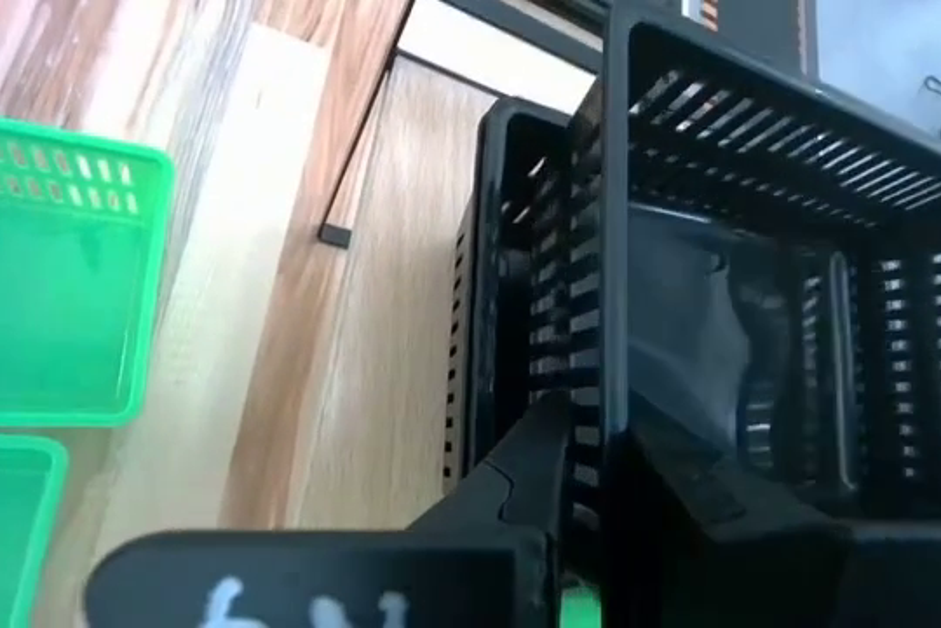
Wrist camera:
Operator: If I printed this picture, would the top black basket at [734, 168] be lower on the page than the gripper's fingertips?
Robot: no
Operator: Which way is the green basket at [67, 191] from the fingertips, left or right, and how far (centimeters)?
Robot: 21.5 centimeters to the left
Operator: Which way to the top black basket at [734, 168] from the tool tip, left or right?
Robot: right
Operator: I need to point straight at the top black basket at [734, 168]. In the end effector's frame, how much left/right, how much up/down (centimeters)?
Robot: 5.1 centimeters to the right, 3.8 centimeters up
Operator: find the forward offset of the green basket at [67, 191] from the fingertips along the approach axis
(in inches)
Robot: ~6.1 inches
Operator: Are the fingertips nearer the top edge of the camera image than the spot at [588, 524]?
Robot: yes
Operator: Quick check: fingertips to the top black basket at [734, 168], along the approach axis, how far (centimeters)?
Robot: ~7.8 centimeters
